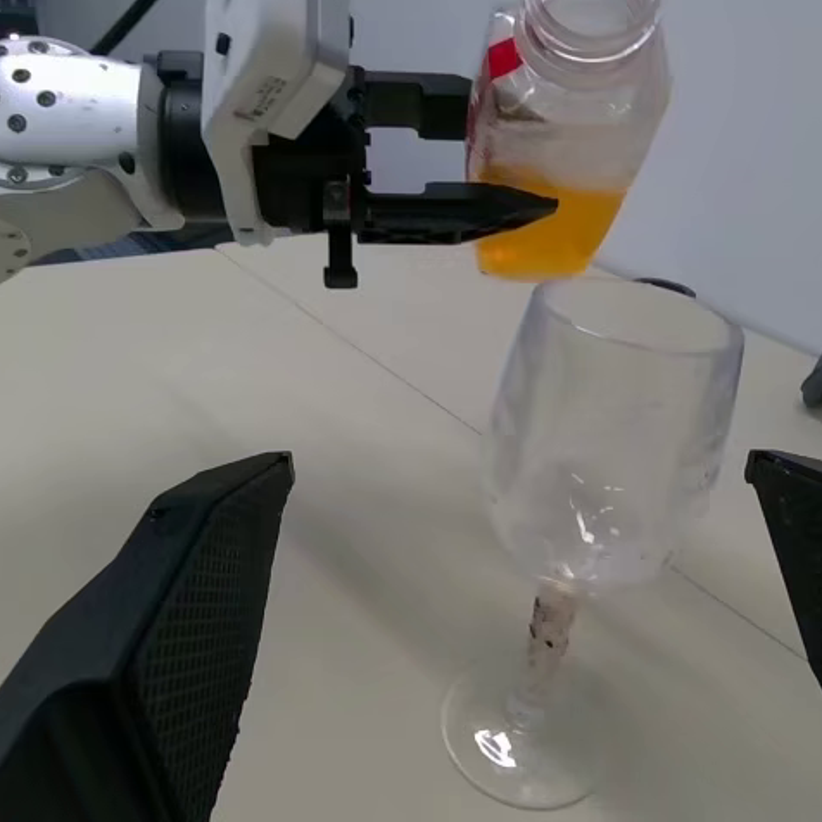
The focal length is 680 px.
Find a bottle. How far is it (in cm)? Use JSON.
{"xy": [574, 83], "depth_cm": 20.2}
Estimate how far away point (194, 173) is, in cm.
22.5
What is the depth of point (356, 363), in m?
0.51
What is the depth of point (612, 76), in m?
0.20
